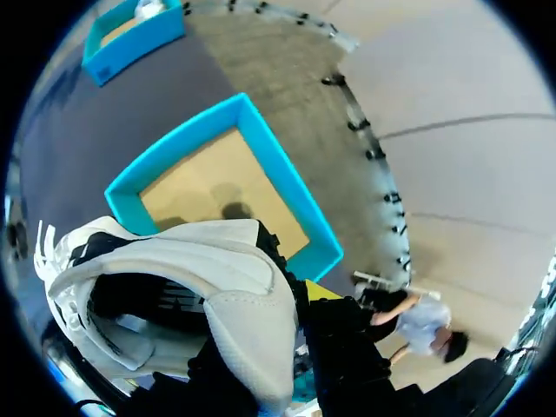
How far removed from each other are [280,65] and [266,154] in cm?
139.0

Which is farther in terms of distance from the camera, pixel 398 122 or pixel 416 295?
pixel 398 122

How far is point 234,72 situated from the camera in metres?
1.042

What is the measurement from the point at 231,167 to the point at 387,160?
1.607m

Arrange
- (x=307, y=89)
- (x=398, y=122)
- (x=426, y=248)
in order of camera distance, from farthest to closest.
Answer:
1. (x=426, y=248)
2. (x=307, y=89)
3. (x=398, y=122)

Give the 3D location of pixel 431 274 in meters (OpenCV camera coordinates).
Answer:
(1.703, 0.729, 1.635)

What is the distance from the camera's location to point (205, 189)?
376 mm

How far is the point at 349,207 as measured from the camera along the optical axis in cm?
151.6

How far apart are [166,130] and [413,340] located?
1.835m

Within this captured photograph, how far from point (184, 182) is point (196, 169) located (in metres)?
0.040

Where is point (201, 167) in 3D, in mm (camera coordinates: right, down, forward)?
(-198, -104, 367)

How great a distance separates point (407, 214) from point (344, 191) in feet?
2.728

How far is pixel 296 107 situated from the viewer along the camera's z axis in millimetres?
1258

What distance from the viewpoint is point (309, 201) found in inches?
12.74

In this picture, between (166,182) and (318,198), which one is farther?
(318,198)

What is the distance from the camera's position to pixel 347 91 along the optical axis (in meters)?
1.406

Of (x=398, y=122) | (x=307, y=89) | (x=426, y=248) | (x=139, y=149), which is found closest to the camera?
(x=139, y=149)

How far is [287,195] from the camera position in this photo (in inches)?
15.61

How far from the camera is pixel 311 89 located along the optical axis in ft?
4.230

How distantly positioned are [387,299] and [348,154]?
1220 mm

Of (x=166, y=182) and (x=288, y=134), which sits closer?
(x=166, y=182)

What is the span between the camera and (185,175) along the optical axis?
0.355 metres

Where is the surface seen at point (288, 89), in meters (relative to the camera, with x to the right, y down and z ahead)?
(-0.011, -0.995, 1.217)
